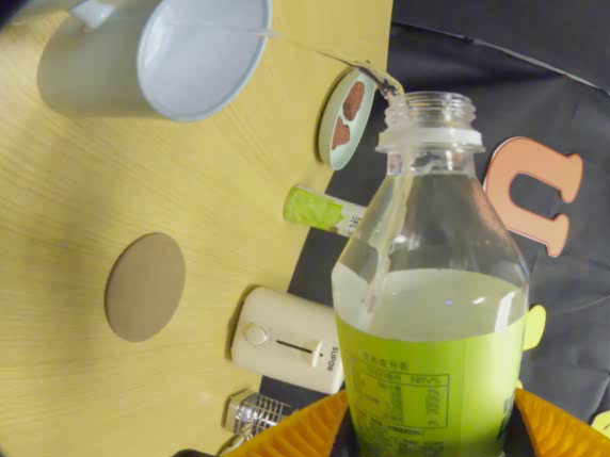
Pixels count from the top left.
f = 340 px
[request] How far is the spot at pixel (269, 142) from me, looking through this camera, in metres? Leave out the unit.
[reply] 0.518
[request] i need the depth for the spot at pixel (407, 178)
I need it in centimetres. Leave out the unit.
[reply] 10.1
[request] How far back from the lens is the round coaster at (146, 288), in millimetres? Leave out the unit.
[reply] 346
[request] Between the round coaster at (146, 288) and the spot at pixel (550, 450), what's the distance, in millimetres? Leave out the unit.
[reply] 377
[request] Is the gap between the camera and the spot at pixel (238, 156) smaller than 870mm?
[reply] yes
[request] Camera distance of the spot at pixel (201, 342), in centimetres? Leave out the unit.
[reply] 48.5
